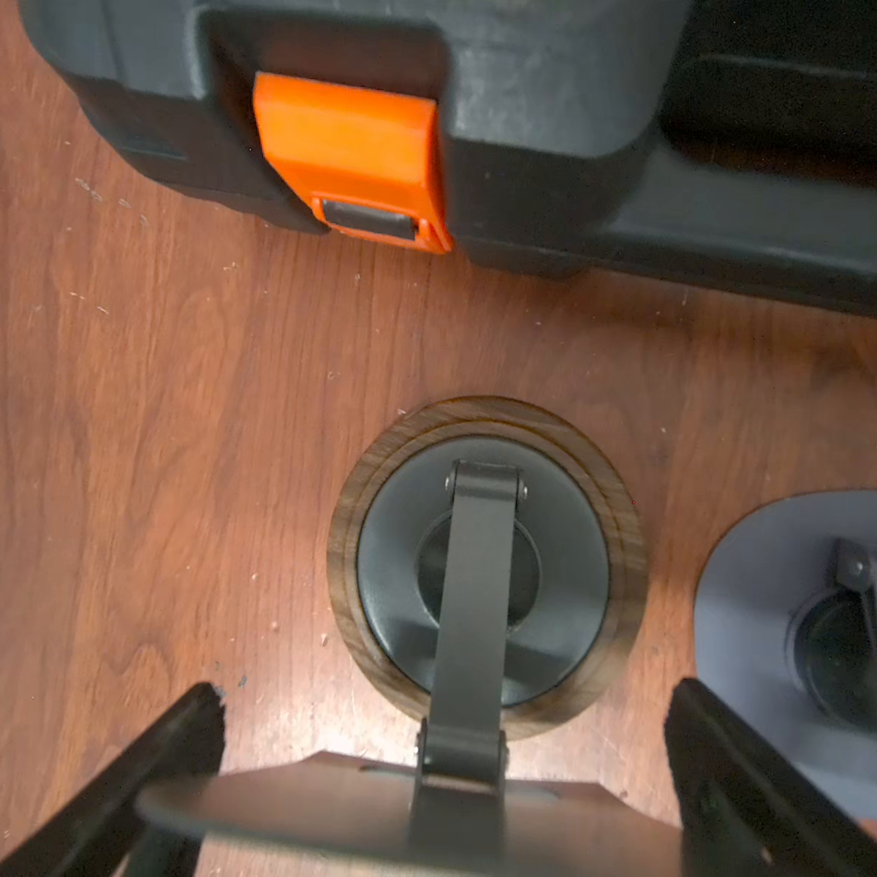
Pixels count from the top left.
Where's the grey plate @ (767, 568) relative to the claw, left or right? right
Work out how far the grey plate @ (767, 568) is from the camera's viewpoint. Answer in meters. 0.140 m
